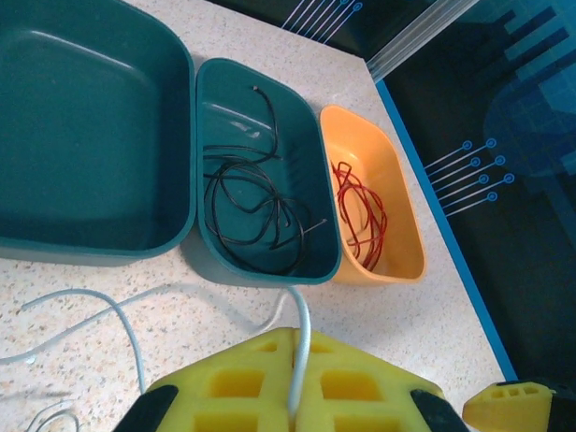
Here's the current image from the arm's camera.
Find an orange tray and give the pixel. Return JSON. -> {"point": [401, 263]}
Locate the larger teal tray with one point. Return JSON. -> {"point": [82, 132]}
